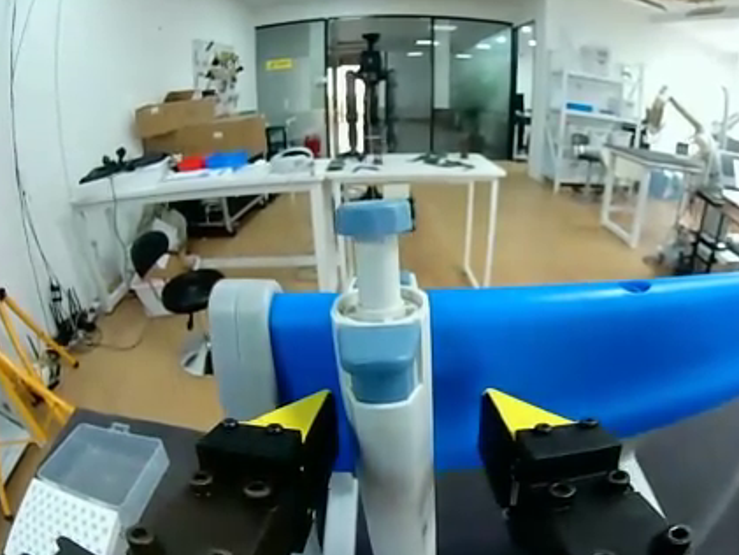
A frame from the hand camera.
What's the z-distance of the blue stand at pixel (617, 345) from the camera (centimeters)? Maybe 11.2cm.
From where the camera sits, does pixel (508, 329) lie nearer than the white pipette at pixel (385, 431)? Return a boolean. false
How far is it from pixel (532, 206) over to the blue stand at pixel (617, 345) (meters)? Around 3.663m.
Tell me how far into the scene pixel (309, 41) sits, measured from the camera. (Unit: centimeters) Somewhere near 474.7cm.
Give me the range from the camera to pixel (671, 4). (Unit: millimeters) The depth is 2265mm.
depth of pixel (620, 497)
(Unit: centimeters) Close to 6.0cm.
